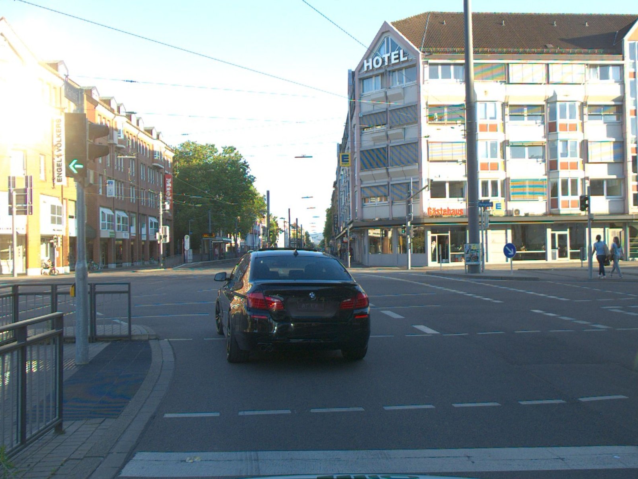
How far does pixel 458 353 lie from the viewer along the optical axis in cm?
931

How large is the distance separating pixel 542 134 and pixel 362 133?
49.6ft

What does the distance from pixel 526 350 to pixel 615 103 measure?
50518 mm

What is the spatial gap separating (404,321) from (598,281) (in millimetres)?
13447

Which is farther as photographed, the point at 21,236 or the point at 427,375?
the point at 21,236

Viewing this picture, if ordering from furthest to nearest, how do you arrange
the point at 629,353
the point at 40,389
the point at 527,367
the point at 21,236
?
1. the point at 21,236
2. the point at 629,353
3. the point at 527,367
4. the point at 40,389

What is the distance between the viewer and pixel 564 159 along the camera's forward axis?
173 ft

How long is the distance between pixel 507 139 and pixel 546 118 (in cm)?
385

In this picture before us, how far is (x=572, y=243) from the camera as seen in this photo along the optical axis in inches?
2374

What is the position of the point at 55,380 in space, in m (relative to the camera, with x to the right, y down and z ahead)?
(-2.10, 1.07, 5.19)

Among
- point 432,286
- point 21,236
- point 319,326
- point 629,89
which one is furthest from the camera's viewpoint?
point 21,236

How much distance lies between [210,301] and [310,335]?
464 inches

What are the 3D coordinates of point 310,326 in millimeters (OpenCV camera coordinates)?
(-101, 983, 7676)

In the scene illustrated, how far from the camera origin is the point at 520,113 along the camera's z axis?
52.7 meters

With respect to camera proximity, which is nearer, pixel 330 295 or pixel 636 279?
pixel 330 295

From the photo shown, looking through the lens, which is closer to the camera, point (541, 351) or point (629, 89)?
point (541, 351)

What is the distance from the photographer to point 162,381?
7294mm

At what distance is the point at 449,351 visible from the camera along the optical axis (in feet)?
31.3

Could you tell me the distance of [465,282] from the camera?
2391cm

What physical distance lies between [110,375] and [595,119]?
58617mm

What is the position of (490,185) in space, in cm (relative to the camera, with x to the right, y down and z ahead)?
(1401, -419, 5224)

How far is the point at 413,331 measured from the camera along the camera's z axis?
11676 millimetres

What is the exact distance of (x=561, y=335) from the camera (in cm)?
1085
